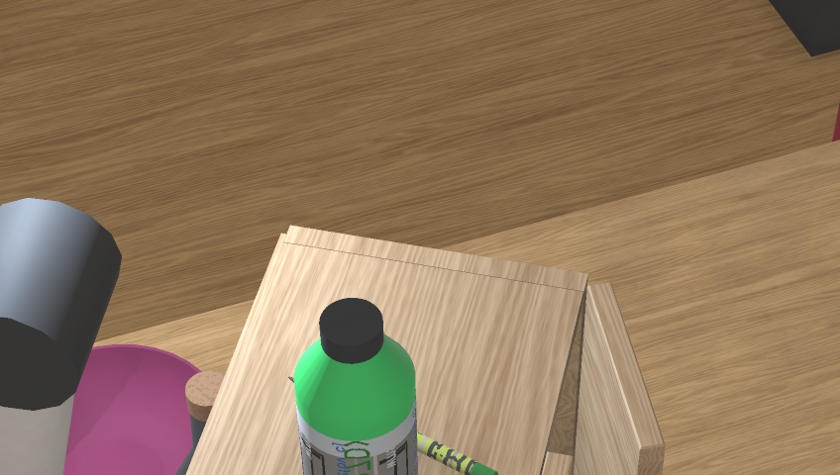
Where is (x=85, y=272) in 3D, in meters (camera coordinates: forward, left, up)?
(1.046, 0.184, -0.019)

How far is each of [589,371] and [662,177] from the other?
1.807 meters

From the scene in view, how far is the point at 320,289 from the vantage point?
1.081 metres

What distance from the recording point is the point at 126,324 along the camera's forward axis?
2.702m

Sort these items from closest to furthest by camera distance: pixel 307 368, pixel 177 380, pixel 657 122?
pixel 307 368, pixel 177 380, pixel 657 122

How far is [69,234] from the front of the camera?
105.1cm

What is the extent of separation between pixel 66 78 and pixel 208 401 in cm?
189.7

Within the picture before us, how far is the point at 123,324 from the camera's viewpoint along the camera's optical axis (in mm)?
2702

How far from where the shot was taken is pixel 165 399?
1.608 m

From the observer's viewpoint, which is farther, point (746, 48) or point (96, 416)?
point (746, 48)

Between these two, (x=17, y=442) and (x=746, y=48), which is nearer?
(x=17, y=442)

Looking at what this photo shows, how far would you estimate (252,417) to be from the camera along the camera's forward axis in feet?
3.342

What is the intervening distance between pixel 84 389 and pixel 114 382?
0.025m

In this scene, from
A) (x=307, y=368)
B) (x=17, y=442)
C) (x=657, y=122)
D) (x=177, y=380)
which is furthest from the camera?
(x=657, y=122)

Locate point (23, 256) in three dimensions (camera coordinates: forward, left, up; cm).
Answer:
(103.2, 21.6, -1.0)

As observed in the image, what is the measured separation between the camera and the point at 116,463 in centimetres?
158.7

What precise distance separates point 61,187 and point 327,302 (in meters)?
1.888

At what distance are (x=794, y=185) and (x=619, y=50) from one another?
1310 mm

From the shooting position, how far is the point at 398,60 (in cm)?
308.1

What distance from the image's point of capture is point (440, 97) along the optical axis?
3.019 metres

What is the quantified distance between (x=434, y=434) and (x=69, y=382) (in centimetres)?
20.2

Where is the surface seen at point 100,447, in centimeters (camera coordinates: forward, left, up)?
(159.9, 26.9, -17.7)
